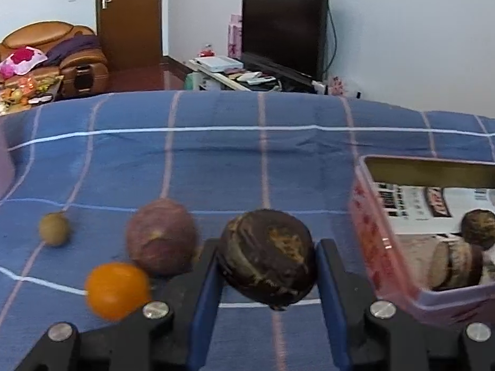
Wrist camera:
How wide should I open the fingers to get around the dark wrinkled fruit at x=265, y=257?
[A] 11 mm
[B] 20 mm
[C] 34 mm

C

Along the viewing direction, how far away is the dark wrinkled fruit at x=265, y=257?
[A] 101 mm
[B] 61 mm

A

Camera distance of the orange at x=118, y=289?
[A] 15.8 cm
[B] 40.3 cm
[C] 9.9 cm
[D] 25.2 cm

A

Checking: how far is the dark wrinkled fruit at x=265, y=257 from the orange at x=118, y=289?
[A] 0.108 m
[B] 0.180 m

A

